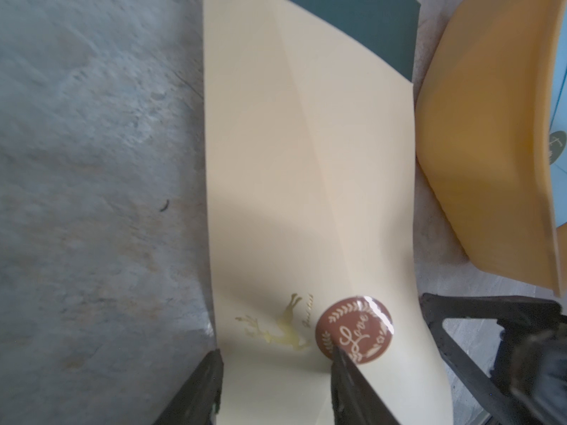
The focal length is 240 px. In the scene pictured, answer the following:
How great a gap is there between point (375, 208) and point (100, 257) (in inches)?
4.29

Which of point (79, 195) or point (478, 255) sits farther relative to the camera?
point (478, 255)

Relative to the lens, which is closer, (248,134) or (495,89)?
(248,134)

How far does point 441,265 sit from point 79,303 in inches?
9.39

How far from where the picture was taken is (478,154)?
0.133 meters

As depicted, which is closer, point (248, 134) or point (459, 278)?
point (248, 134)

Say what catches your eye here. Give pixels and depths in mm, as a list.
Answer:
- brown seal [353,330]: 102 mm

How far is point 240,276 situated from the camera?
0.092 m

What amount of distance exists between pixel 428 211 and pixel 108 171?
19.9cm

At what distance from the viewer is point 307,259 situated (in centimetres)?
9.8

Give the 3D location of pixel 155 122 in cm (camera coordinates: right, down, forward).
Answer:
(-4.0, -2.6, 7.4)

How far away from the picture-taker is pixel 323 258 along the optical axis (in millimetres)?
100

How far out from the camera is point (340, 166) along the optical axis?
10.1 cm

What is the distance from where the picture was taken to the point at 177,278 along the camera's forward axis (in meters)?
0.081

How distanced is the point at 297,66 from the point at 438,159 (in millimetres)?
114

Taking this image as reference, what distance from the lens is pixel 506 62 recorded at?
118mm

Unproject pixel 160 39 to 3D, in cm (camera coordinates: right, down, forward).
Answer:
(-3.8, -5.0, 7.4)

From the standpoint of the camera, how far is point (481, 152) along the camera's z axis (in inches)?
5.18
